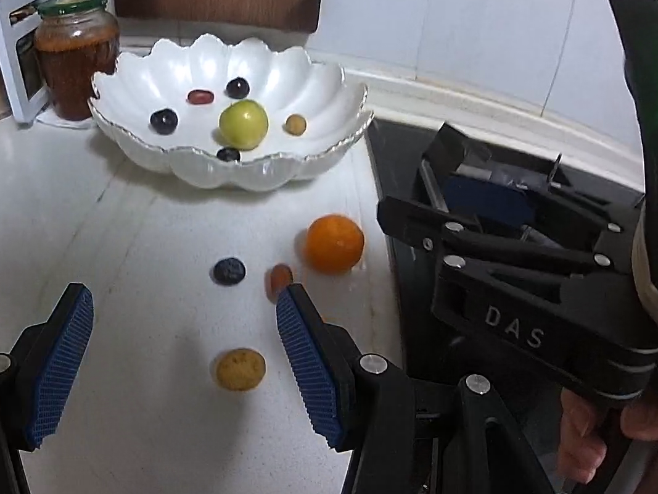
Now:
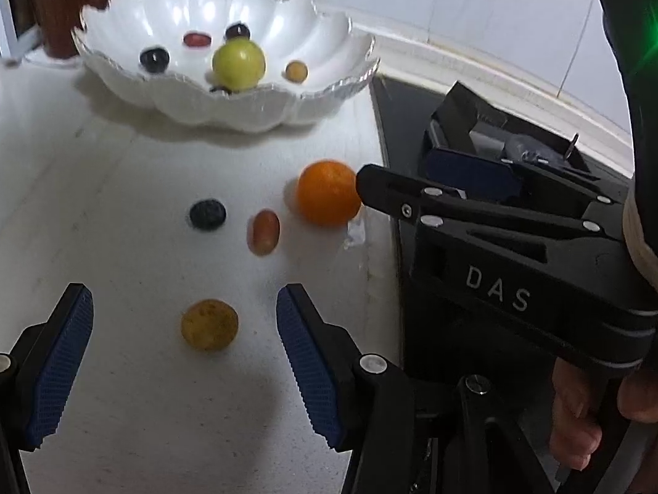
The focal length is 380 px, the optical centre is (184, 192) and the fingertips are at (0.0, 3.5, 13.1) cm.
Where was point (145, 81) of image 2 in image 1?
[164, 152]
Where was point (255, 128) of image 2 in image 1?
[265, 188]
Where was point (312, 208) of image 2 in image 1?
[320, 259]
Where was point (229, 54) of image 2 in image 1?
[235, 115]
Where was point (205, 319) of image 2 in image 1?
[238, 365]
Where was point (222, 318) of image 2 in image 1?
[252, 363]
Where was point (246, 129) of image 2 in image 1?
[257, 189]
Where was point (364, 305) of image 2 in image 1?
[369, 339]
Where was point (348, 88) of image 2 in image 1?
[347, 145]
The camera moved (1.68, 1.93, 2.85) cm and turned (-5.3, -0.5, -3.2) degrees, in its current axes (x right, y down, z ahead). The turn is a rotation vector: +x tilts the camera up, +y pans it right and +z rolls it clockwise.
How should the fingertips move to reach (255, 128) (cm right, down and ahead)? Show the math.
Match in image 1: (265, 188)
Lens distortion: too large to triangulate
Depth ≈ 27.3 cm
Right of the camera = (x - centre x) × depth / focal length = (255 - 184) × 27.3 / 380 = 5.1 cm
Down from the camera = (y - centre y) × depth / focal length = (128 - 192) × 27.3 / 380 = -4.6 cm
From the fingertips = (right, down, depth) - fingertips = (5.1, -4.6, 27.3) - (0.0, 3.5, 13.1) = (5.1, -8.1, 14.2) cm
Between the fingers? no
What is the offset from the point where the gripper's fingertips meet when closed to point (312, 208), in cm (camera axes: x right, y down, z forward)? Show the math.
Match in image 1: (320, 259)
Lens distortion: too large to triangulate
Depth ≈ 23.0 cm
Right of the camera ≈ 8.1 cm
Down from the camera ≈ 1.0 cm
From the fingertips = (right, down, depth) - fingertips = (8.1, 1.0, 23.0) - (0.0, 3.5, 13.1) = (8.1, -2.5, 9.9) cm
Between the fingers? no
